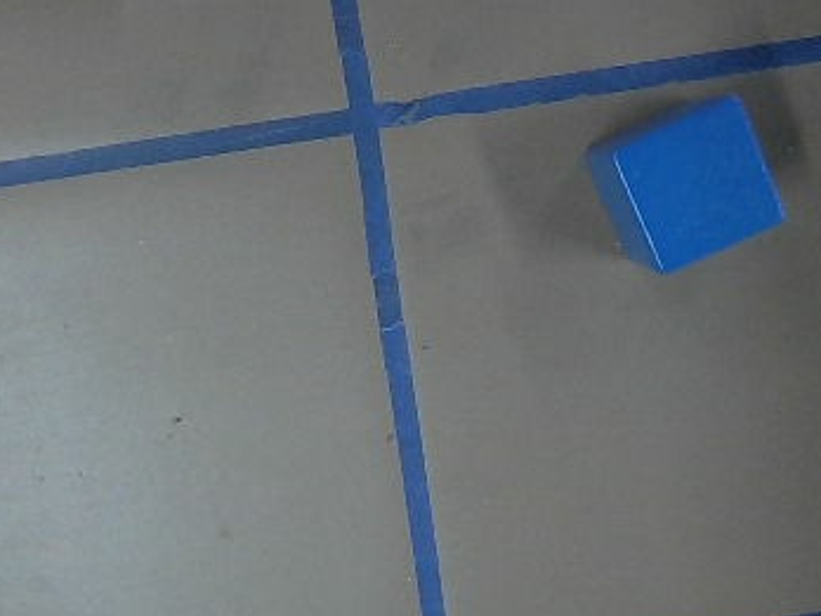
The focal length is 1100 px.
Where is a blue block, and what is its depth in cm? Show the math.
Location: (687, 192)
Opposite edges: (612, 217), (760, 155)
Span in pixels = sqrt((760 - 612)**2 + (217 - 155)**2) = 160 px
Real span ~ 5.7 cm
Distance from the camera = focal length * real span / span in pixels = 1100 * 5.7 / 160 = 39.2 cm
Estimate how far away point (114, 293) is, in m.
0.45
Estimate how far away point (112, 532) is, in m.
0.46
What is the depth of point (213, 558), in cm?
46.6
